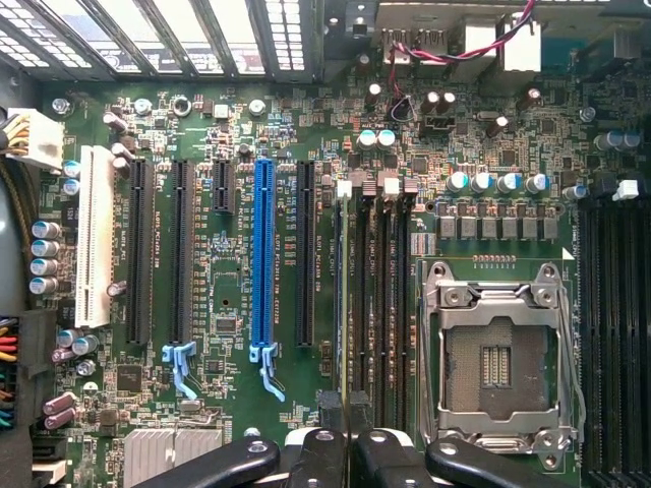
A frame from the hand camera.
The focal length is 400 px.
Q1. Along the viewing direction, how far away is point <66, 27>?
A1. 16cm, roughly.

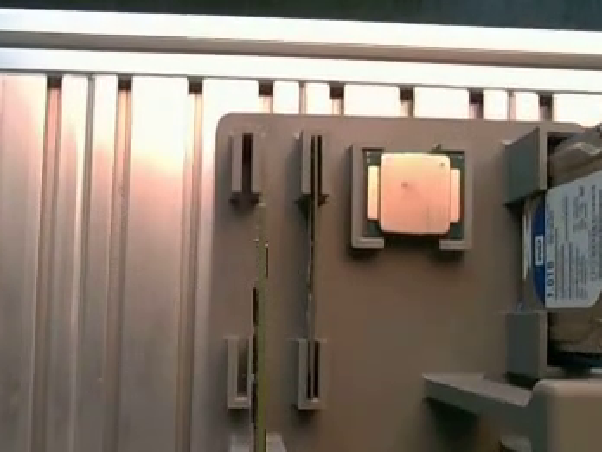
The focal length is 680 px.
Q2. Along the viewing direction, how far away is point <486, 397>?
A2. 29cm, roughly.

